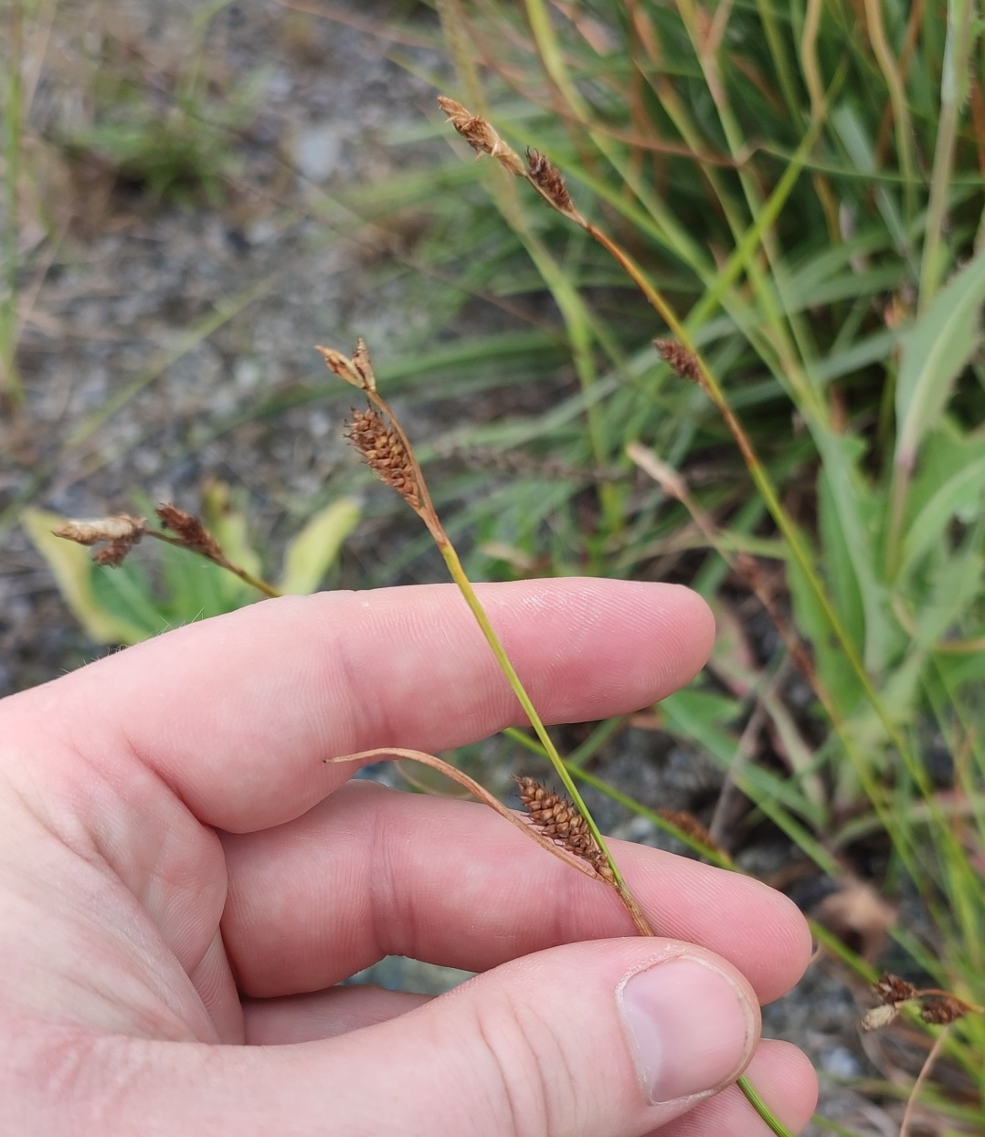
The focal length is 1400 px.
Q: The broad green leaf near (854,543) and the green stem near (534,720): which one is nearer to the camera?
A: The green stem.
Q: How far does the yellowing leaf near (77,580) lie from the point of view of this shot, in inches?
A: Approximately 12.6 inches.
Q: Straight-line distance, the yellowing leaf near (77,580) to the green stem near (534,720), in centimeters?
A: Approximately 16.6 centimeters.
